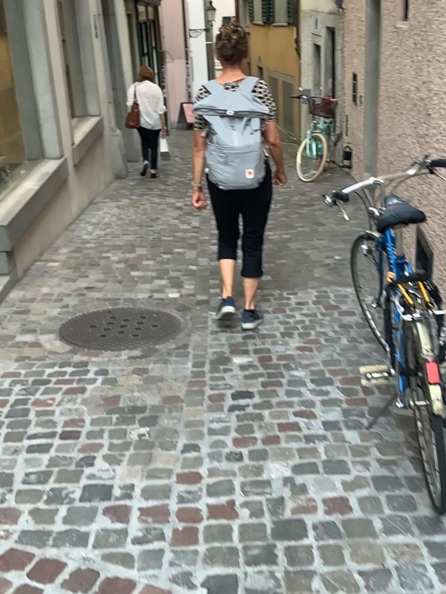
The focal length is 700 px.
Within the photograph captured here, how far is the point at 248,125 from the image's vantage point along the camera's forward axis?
11.4 ft

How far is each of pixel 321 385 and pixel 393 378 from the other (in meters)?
0.76

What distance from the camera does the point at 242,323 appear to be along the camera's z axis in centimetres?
390

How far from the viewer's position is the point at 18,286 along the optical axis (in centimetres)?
460

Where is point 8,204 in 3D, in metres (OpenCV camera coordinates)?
(-1.52, -0.66, 5.01)

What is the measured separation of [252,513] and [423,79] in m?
2.74

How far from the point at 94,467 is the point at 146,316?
1.59m

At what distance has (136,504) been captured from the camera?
91.8 inches

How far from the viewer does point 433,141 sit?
372 cm

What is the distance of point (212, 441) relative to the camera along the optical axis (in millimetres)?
2703

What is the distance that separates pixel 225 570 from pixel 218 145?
2.08 meters

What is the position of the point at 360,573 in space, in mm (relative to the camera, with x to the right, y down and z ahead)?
(387, 774, 2012)

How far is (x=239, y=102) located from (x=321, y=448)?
1735mm

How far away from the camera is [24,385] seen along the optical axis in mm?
3181

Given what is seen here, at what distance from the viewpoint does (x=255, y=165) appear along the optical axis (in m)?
3.54

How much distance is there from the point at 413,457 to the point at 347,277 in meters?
2.16

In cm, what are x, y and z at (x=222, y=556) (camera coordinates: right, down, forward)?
(0, 75, 209)

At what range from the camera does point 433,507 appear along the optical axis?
7.48 feet
